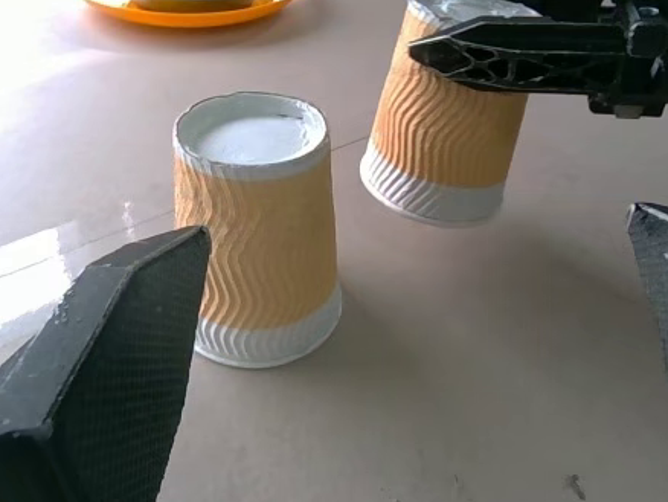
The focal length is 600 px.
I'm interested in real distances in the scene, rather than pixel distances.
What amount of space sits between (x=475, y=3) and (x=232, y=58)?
0.929 ft

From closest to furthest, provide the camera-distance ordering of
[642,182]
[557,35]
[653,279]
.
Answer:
[653,279]
[557,35]
[642,182]

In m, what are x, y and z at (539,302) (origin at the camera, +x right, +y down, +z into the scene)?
(0.095, 0.024, 0.276)

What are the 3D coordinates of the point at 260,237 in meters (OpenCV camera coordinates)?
(-0.026, -0.005, 0.218)

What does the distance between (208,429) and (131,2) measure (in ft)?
1.351

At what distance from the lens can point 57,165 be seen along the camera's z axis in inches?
13.93

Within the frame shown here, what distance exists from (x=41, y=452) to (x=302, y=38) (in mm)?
500

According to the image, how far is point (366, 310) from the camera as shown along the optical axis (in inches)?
10.61

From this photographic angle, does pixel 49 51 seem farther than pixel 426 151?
Yes

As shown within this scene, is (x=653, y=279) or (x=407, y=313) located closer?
(x=653, y=279)

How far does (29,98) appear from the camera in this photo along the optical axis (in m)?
0.416

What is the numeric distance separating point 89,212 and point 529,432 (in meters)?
0.239

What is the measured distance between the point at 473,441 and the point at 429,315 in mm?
62

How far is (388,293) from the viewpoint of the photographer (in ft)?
0.910

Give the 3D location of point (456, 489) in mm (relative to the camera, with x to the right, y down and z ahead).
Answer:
(42, 81, 209)

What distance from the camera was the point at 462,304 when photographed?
27.4cm

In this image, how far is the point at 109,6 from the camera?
1.609 ft

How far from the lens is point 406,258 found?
11.67 inches

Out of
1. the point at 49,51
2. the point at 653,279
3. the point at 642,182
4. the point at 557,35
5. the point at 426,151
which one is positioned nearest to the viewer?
the point at 653,279

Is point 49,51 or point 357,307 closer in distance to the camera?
point 357,307

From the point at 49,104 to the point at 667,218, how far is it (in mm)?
415

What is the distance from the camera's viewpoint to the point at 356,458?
8.54 inches

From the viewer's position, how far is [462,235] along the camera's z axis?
0.312 metres
